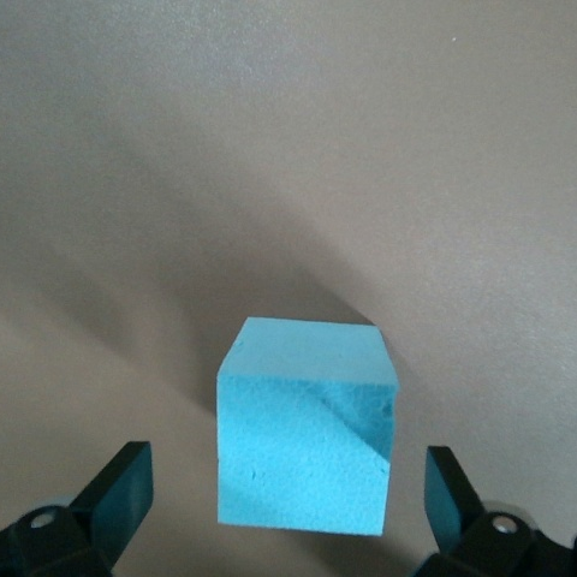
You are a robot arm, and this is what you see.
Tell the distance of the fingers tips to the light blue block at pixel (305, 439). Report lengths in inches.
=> 0.6 inches in a straight line.
